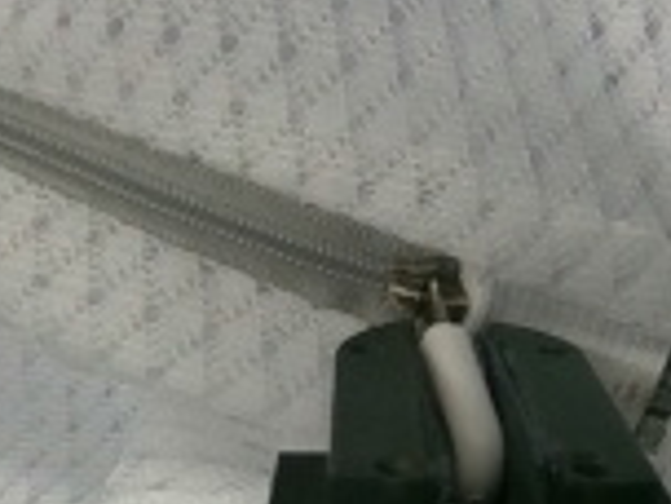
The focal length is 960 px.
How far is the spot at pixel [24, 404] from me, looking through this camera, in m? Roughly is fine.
around 0.14m

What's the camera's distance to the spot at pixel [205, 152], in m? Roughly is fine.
around 0.12m

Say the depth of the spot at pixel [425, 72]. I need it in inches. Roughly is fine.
around 5in

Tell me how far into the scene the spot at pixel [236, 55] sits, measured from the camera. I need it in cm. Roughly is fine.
around 13cm

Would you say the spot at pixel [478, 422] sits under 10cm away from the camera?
yes

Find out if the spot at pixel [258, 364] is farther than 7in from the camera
no

